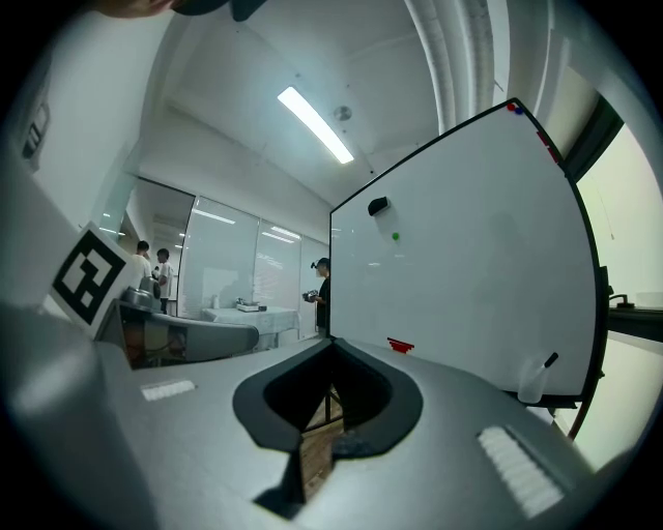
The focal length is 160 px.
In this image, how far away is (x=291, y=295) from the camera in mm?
3066

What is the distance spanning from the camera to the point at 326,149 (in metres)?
2.25

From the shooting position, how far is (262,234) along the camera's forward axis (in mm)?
2635

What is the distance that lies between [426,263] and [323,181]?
123.93 inches

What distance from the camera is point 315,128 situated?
1.35 m

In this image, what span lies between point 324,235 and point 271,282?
1823 millimetres

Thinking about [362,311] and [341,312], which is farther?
[341,312]

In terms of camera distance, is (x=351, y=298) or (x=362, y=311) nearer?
(x=362, y=311)

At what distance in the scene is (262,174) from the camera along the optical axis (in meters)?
2.51

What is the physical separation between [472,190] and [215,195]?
111.08 inches

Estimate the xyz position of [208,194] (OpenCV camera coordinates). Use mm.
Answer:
(-1841, -1016, 1838)

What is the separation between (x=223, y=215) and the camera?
205.6 cm

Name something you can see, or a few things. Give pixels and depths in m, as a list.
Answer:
- green magnet (394, 236): 0.646 m

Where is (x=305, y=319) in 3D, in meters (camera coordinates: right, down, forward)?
(-0.622, 1.239, 3.278)

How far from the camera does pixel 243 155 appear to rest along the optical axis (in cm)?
218.9

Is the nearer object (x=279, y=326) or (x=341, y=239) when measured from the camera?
(x=341, y=239)

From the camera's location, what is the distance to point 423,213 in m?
0.53

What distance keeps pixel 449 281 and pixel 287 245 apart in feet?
9.71
